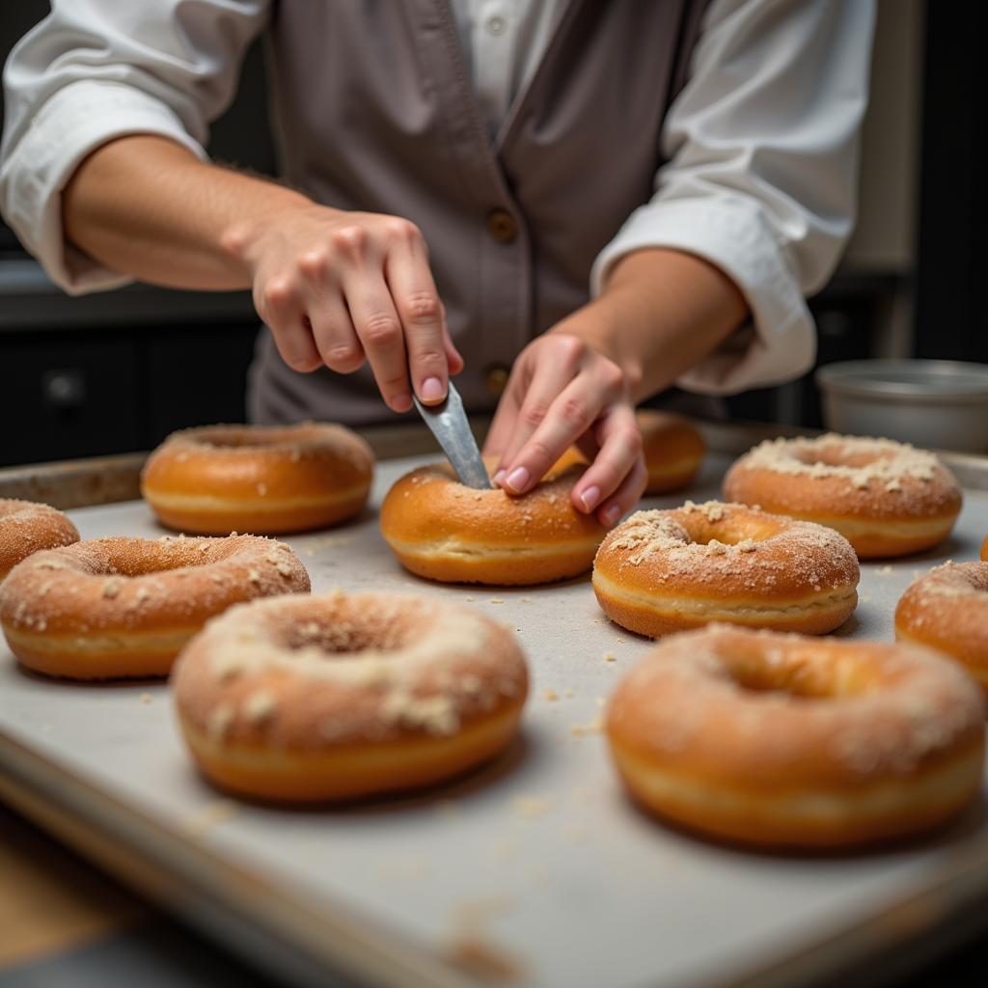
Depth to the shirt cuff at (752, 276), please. 84.3 cm
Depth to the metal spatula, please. 72.3 cm
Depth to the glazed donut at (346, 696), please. 51.8 cm
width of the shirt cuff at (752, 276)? 10.4 cm
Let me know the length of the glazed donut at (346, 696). 9.9 cm
